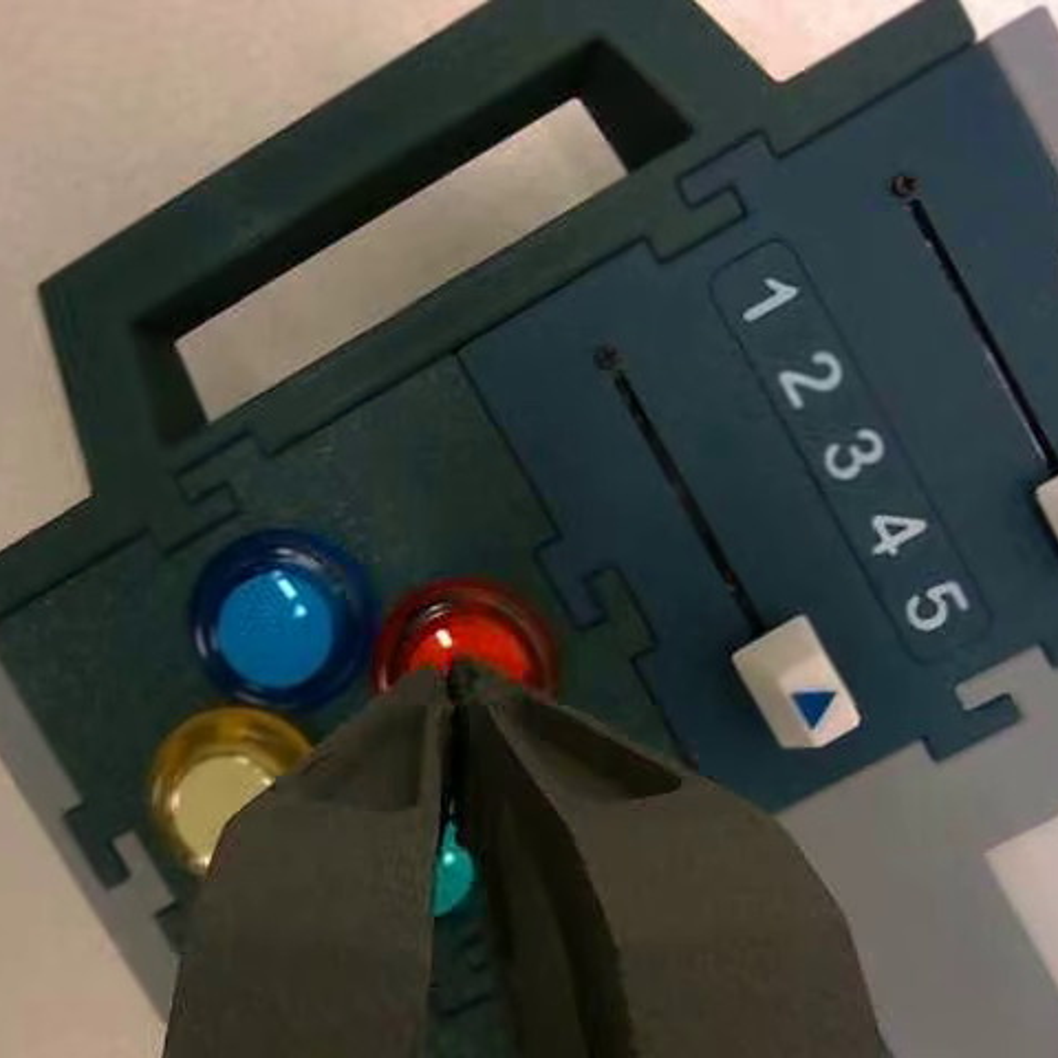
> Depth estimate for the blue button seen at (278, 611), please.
roughly 158mm
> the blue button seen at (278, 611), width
roughly 20mm
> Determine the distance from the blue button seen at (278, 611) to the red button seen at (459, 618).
roughly 30mm
